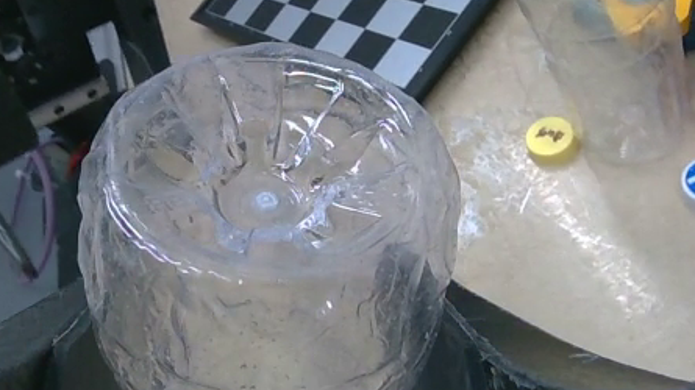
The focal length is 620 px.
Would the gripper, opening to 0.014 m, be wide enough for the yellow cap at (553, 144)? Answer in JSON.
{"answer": false}
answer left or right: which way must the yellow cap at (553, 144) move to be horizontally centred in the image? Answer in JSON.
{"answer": "left"}
